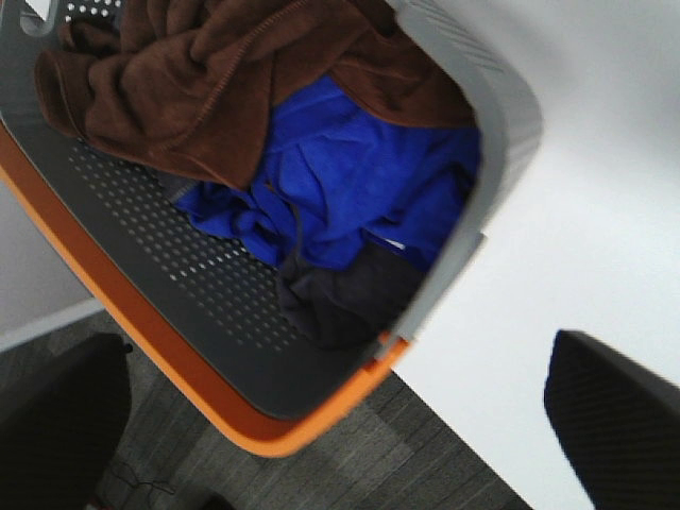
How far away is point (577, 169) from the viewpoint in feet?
1.243

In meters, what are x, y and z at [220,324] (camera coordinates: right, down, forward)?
(-0.090, 0.071, 0.400)

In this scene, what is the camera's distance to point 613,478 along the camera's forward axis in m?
0.097

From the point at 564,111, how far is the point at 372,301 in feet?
0.645

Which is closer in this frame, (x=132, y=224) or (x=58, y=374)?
(x=58, y=374)

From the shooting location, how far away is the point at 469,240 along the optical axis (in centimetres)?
22.4

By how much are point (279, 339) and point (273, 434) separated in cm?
9.9

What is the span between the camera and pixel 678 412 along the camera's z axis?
0.084 metres

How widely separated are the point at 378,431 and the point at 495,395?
110.5 cm

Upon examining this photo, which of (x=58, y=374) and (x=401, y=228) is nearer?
(x=58, y=374)

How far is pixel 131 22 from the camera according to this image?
435mm

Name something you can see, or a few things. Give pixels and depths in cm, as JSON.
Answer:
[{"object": "blue cloth", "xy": [351, 181], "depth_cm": 38.8}, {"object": "dark brown terry towel", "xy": [203, 85], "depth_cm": 37.8}, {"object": "grey perforated basket", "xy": [138, 213], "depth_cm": 44.3}, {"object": "dark grey cloth", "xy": [351, 302], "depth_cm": 41.6}]

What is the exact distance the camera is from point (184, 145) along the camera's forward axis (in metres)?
0.412

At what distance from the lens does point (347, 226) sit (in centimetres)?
39.2

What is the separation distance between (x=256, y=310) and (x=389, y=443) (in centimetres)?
118.1

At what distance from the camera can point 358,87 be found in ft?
1.235

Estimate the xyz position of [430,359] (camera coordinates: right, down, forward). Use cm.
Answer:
(8.5, 11.6, 47.9)
